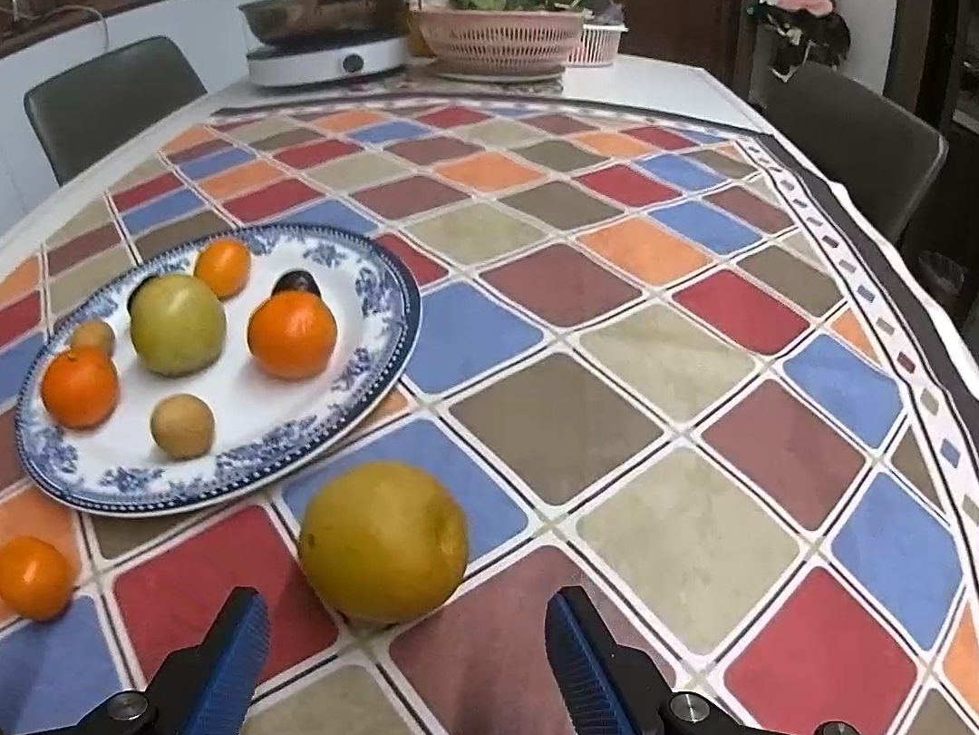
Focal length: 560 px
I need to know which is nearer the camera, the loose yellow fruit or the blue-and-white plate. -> the loose yellow fruit
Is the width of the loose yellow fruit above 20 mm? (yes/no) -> yes
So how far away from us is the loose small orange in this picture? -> ~163 mm
